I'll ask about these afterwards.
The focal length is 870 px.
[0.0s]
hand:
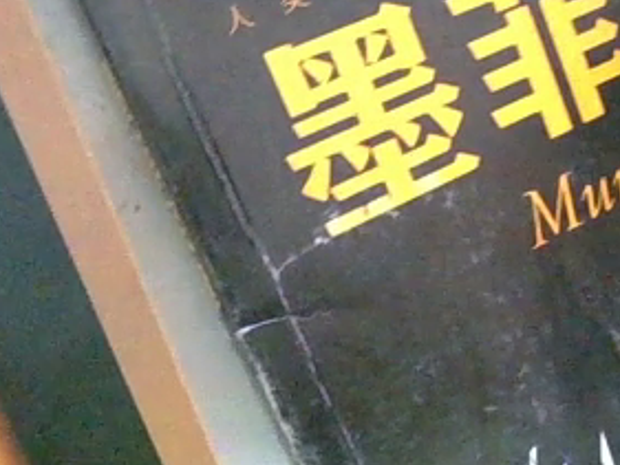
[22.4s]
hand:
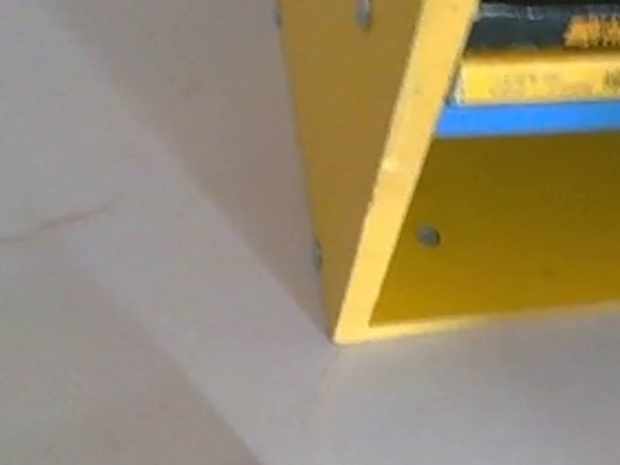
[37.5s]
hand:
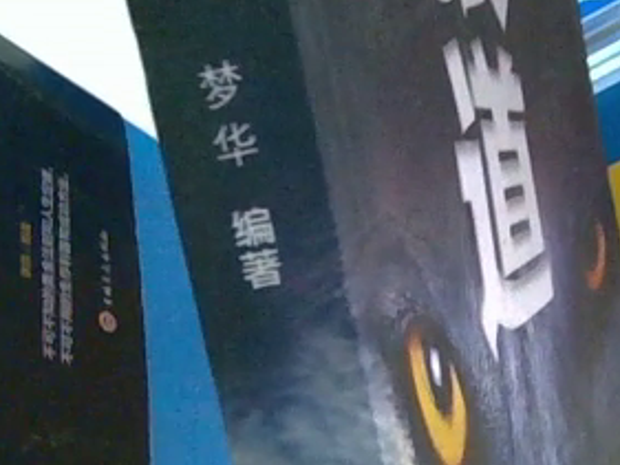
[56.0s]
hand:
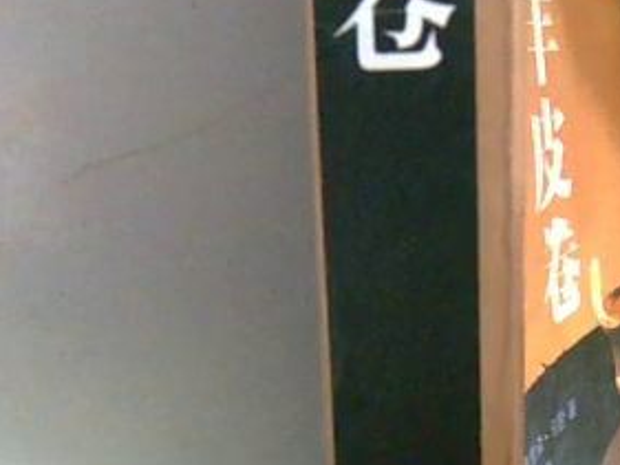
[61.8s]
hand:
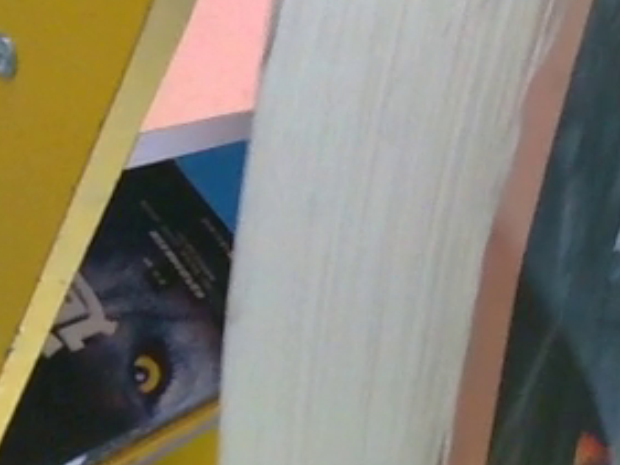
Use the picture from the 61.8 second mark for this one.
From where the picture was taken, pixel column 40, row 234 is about 23cm away.
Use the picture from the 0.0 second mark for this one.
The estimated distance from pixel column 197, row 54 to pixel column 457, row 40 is 4cm.
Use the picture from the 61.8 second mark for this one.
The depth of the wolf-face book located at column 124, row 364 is 44cm.
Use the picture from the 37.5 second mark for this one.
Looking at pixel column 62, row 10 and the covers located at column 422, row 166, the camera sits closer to the covers located at column 422, row 166.
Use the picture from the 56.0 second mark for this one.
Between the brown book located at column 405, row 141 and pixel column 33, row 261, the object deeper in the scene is pixel column 33, row 261.
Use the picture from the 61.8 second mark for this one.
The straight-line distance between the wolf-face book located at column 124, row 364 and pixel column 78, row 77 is 26cm.
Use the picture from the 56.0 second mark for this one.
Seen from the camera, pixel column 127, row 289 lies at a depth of 14cm.
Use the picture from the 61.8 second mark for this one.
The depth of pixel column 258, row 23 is 27cm.
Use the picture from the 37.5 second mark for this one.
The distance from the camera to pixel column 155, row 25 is 7cm.
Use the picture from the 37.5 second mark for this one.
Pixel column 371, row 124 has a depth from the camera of 8cm.
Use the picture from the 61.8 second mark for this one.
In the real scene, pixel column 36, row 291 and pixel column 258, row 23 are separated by 10cm, point to point.
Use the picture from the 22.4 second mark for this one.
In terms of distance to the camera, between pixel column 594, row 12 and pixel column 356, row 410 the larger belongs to pixel column 356, row 410.
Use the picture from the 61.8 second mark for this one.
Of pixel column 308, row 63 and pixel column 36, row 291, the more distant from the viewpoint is pixel column 36, row 291.
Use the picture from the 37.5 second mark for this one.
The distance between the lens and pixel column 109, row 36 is 58cm.
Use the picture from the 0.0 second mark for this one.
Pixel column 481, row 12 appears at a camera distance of 13cm.
